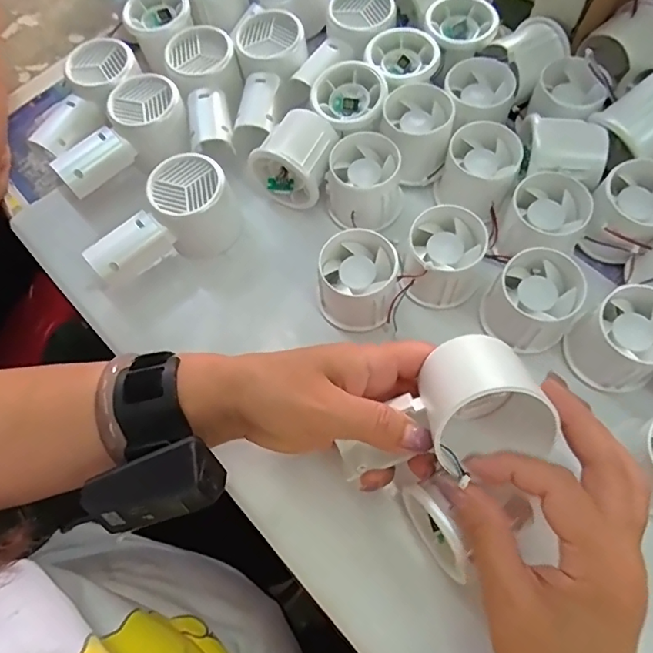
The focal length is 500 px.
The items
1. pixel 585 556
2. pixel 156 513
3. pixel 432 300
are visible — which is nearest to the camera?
pixel 585 556

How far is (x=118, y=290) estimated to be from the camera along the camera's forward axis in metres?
0.390

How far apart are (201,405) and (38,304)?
1.987 feet

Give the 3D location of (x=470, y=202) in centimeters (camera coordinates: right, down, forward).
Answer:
(10.5, -9.1, 37.0)

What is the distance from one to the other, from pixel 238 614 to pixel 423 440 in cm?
21.6

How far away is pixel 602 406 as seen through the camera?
32.9 cm

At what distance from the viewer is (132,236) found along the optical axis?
1.167 ft

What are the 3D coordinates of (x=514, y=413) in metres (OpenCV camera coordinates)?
(0.107, 0.050, 0.288)

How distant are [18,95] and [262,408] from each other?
421 mm

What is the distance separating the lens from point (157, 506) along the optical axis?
24.7 centimetres

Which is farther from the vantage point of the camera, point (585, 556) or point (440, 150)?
point (440, 150)

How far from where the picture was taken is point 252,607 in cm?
37.2

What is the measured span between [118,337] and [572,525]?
1.029ft

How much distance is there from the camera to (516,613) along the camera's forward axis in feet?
0.710

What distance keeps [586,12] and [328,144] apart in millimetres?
210

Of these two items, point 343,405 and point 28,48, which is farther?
point 28,48

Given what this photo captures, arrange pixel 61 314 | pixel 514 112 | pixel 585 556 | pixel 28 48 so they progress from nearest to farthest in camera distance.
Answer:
pixel 585 556 → pixel 514 112 → pixel 28 48 → pixel 61 314

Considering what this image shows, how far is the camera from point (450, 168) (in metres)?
0.367

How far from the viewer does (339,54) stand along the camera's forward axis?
40.5cm

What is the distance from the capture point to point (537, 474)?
22.6 cm

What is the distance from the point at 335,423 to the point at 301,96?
0.279 m

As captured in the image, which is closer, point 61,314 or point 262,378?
point 262,378

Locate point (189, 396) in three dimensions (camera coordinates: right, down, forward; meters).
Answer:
(-0.073, 0.037, 0.268)
